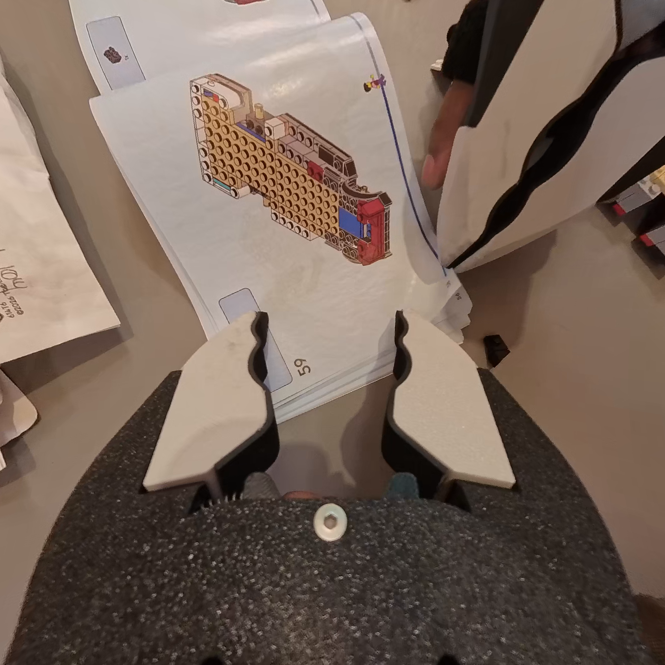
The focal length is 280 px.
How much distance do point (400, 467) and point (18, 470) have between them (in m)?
0.173

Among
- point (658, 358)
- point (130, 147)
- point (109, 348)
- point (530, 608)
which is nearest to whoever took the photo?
point (530, 608)

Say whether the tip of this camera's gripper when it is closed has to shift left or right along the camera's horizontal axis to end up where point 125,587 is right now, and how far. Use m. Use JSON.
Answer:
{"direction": "left", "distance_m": 0.031}

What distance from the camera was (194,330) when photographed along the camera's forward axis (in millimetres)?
143

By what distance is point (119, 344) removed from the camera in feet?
0.456

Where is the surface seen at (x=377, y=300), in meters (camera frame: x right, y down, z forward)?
(0.024, -0.017, 0.149)

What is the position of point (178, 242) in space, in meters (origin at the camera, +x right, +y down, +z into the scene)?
(-0.072, -0.042, 0.131)

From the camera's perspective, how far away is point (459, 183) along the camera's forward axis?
0.110m

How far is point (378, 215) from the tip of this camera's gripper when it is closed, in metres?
0.058

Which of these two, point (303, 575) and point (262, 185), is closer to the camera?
point (303, 575)

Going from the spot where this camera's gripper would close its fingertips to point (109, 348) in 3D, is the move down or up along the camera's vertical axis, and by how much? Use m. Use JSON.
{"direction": "down", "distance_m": 0.018}

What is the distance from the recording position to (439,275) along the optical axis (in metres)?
0.155

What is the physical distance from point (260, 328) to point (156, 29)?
16.9 cm

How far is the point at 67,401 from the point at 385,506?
15.9cm

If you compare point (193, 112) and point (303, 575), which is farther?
point (193, 112)

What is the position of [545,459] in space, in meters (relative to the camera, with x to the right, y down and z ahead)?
(0.049, 0.029, 0.064)

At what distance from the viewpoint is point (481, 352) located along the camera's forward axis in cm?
15.5

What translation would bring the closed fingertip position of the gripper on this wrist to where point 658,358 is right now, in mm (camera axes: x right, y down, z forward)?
(190, 25, 18)

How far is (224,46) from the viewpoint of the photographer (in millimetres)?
145

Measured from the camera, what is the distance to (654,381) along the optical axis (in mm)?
160

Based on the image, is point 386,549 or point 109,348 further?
point 109,348

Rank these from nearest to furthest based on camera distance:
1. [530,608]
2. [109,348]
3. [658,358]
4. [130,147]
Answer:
[530,608]
[130,147]
[109,348]
[658,358]

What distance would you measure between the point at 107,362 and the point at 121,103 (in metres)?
0.114

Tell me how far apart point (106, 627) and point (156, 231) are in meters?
0.135

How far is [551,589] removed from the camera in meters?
0.042

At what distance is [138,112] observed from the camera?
0.383ft

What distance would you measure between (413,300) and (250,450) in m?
0.116
